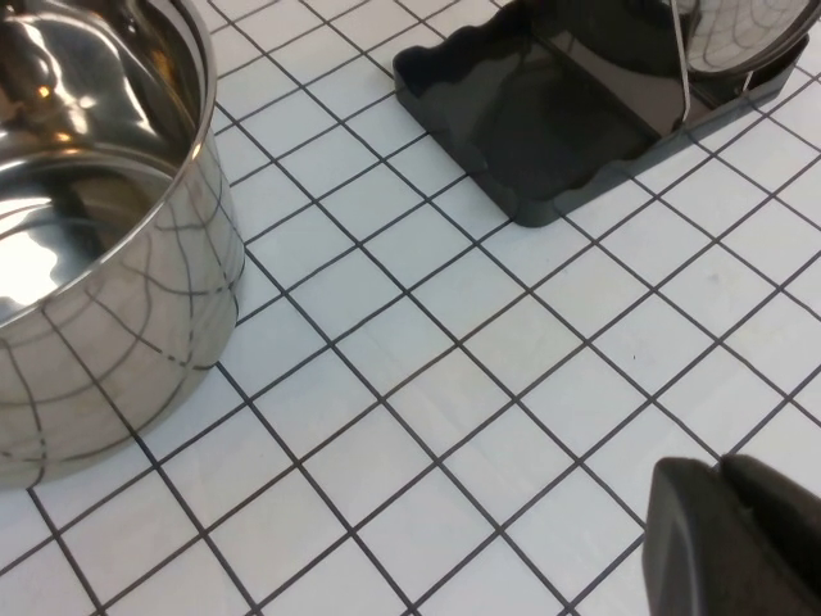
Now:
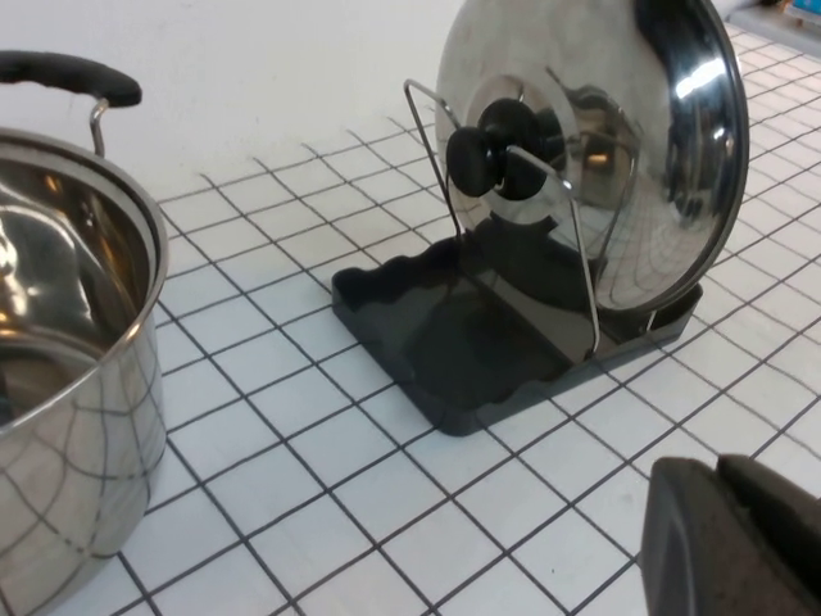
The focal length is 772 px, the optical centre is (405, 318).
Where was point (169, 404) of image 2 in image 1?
[242, 215]
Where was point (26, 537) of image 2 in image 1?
[128, 362]
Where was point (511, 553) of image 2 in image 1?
[591, 343]
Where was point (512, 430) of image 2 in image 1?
[592, 216]
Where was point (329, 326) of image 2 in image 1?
[394, 116]
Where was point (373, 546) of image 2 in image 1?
[455, 343]
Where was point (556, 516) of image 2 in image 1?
[637, 302]
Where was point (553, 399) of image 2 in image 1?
[637, 178]
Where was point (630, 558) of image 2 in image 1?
[714, 340]
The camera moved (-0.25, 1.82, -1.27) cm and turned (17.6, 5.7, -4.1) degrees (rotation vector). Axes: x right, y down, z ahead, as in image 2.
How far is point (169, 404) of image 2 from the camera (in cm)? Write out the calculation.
Same point in image 1: (242, 215)
Lens distortion: small
With the camera's turn undone = (242, 215) rotated by (-17.6, -5.7, 4.1) degrees = (158, 440)
Parallax in y = 440 - 404 = 36 px
Pixels from centre = 440 - 318 = 122 px
Depth = (focal length · move down - pixels from centre · move ahead) / parallax = (772 · 1.82 - 122 · (-1.27)) / 36 = (1405.04 - (-154.94)) / 36 = 1559.98 / 36 = 43.3 cm
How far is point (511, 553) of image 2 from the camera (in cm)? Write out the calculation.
Same point in image 1: (591, 343)
Lens distortion: small
With the camera's turn undone = (591, 343) rotated by (-17.6, -5.7, 4.1) degrees = (509, 599)
Parallax in y = 599 - 553 = 46 px
Pixels from centre = 599 - 318 = 281 px
Depth = (focal length · move down - pixels from centre · move ahead) / parallax = (772 · 1.82 - 281 · (-1.27)) / 46 = (1405.04 - (-356.87)) / 46 = 1761.91 / 46 = 38.3 cm
